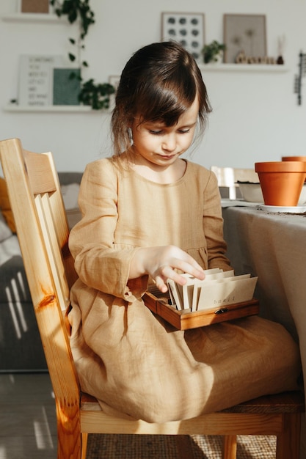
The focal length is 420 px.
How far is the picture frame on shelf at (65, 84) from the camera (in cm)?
307.2
